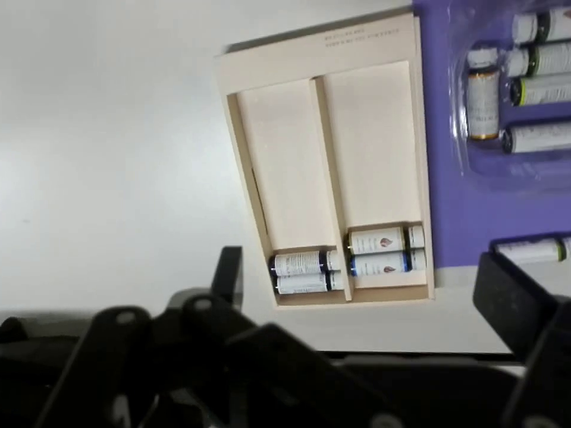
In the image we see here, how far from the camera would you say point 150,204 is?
1.683 ft

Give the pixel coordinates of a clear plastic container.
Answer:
(460, 149)

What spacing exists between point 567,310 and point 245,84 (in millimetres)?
349

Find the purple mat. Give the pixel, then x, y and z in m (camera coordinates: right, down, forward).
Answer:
[463, 232], at (0.184, 0.019, 0.455)

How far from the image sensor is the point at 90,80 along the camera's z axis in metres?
0.465

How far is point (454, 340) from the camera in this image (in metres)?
0.507

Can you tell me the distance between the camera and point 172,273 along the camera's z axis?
54.7 cm

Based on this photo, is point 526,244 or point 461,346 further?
point 461,346

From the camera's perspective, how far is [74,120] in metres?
0.488

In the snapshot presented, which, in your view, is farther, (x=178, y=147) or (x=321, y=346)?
(x=321, y=346)

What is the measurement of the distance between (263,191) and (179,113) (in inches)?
4.77

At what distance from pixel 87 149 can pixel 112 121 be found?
0.051 m

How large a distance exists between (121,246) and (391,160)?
0.343 meters

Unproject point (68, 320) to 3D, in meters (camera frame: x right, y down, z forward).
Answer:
(-0.307, 0.151, 0.613)

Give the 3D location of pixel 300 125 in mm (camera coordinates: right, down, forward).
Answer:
(15, -89, 440)

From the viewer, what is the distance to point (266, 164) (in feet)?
1.522

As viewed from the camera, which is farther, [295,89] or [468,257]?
[468,257]

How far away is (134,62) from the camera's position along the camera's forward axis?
44.9cm

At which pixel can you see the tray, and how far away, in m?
(313,57), 0.389 m

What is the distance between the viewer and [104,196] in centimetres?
52.0
